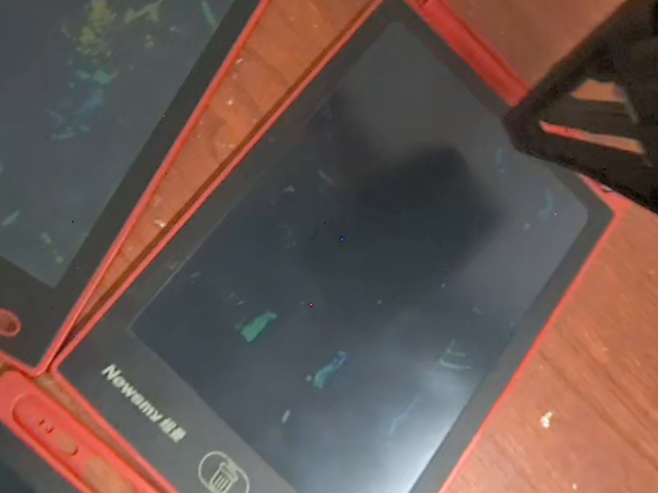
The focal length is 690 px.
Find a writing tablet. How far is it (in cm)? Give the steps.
Pixel: (297, 364)
Endpoints: (224, 174), (489, 408)
Size in the image = √((489 - 224)² + (408 - 174)²) = 354 px
Real size ≈ 13.8 cm
Distance = focal length × real size / size in the image = 690 × 13.8 / 354 = 26.9 cm
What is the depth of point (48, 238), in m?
0.25
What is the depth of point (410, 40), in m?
0.30
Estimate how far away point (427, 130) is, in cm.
29.7
